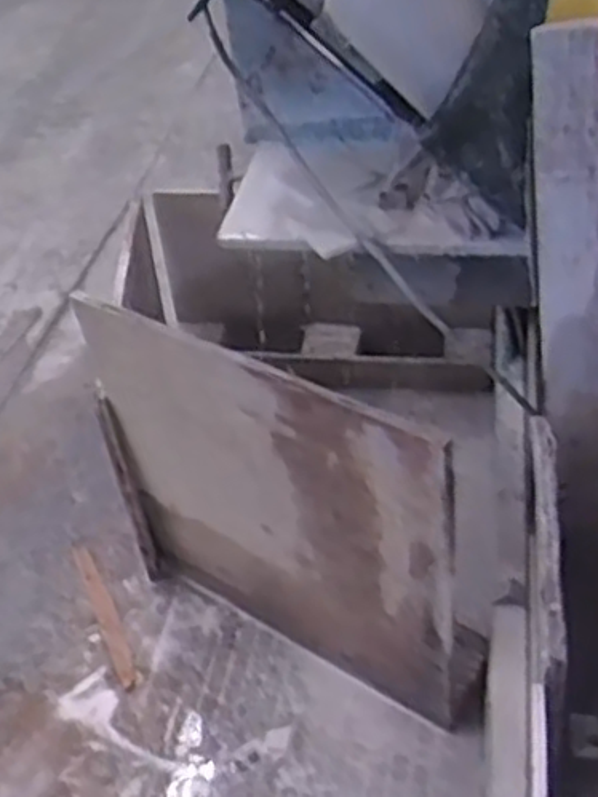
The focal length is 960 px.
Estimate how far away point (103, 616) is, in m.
1.588
